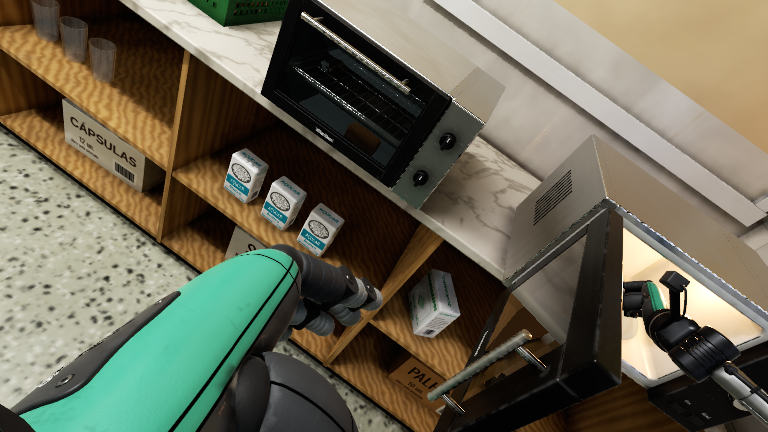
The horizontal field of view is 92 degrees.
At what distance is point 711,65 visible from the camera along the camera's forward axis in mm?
1029

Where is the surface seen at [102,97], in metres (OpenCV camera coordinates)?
(-0.931, -0.392, 1.233)

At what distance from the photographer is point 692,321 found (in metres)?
0.558

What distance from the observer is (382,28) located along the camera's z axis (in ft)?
2.498

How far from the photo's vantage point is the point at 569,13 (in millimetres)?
1091

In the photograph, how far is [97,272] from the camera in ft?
4.256

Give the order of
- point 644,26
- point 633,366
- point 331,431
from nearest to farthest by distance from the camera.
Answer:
1. point 331,431
2. point 633,366
3. point 644,26

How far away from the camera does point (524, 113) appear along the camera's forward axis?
126.9 centimetres

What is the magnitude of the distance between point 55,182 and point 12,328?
0.604 m

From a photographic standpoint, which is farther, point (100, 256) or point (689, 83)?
point (100, 256)

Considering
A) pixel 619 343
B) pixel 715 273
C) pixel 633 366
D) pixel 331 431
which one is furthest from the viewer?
pixel 633 366

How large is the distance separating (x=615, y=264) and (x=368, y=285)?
400 mm

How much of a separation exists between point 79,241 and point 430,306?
1.264 metres

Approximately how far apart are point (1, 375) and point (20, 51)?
0.988m

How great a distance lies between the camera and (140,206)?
1.429 metres

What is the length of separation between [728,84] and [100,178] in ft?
6.864

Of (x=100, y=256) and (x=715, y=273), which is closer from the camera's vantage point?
(x=715, y=273)

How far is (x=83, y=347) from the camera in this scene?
1139 millimetres

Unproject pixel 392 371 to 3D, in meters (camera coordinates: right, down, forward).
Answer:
(0.032, 0.590, 1.412)

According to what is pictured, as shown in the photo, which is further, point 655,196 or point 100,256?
point 100,256

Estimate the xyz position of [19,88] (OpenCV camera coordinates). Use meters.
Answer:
(-1.366, -0.478, 1.397)

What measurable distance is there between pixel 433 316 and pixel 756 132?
1.064m

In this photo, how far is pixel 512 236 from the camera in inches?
36.85
